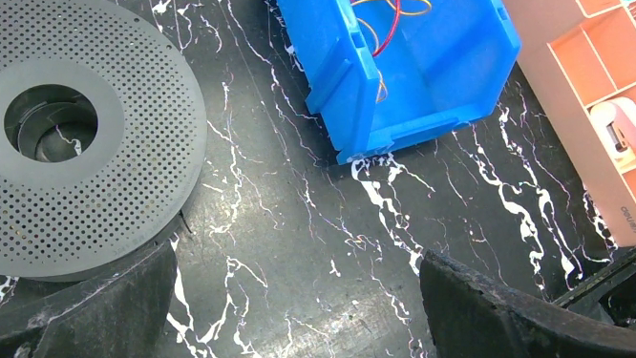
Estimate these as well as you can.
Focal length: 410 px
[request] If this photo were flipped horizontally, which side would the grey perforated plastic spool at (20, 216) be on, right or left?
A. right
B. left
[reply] A
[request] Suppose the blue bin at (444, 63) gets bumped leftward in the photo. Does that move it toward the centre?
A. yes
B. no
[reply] A
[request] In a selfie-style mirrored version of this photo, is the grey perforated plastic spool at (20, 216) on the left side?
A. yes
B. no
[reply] B
